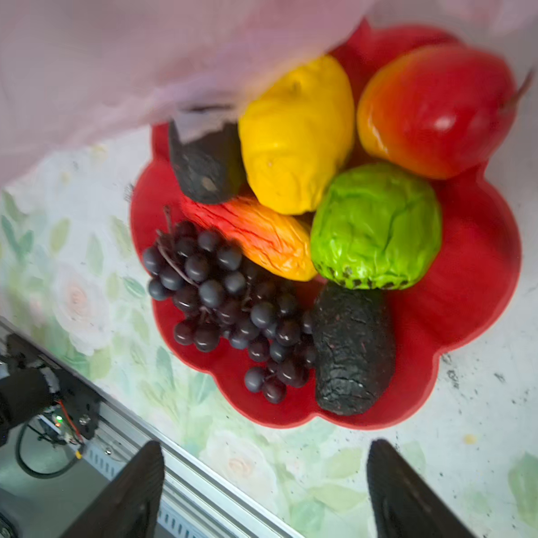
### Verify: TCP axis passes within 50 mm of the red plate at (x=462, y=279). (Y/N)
N.

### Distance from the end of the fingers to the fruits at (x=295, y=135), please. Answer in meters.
About 0.136 m.

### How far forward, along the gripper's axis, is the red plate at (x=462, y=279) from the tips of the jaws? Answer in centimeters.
About 8.7 cm.

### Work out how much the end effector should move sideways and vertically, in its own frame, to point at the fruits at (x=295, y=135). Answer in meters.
Right 0.017 m; up 0.082 m.

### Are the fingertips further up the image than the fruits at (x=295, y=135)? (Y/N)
N.

